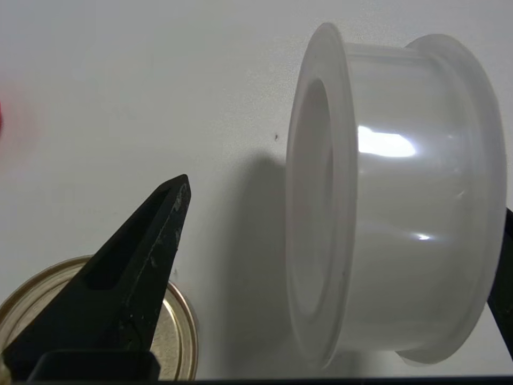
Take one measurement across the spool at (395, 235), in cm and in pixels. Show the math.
Actual size ≈ 8.2 cm
Endpoints: (395, 47), (395, 351)
Size in the image = 351 − 47 = 304 px
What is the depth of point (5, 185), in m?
0.16
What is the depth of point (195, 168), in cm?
17.1
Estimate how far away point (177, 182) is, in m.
0.12
